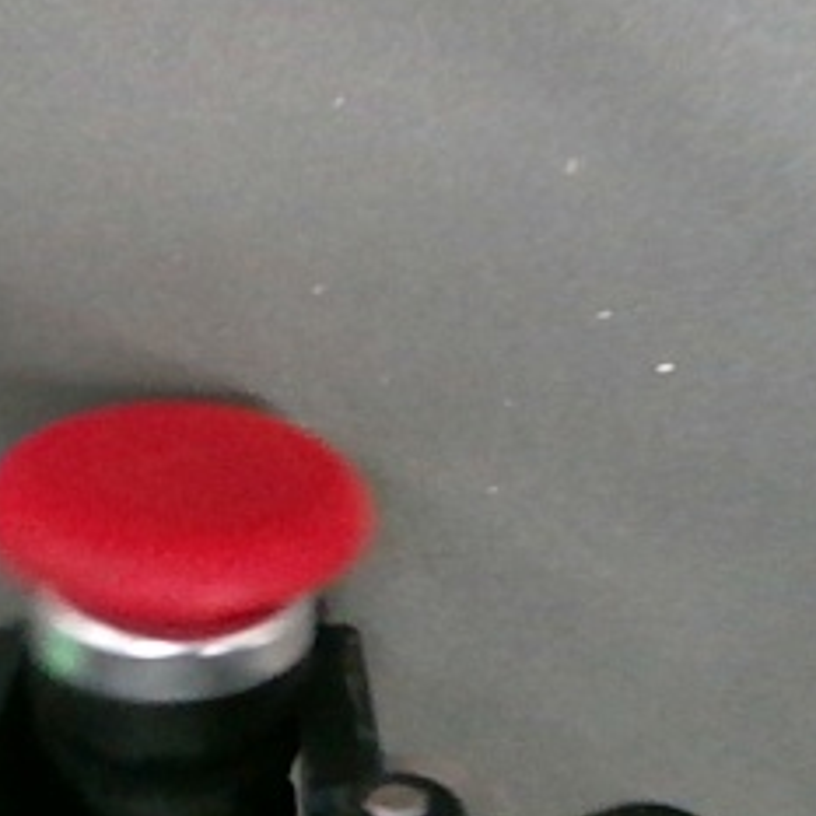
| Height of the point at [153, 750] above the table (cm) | 2.9 |
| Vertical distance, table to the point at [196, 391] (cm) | 0.0 |
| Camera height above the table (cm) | 14.1 |
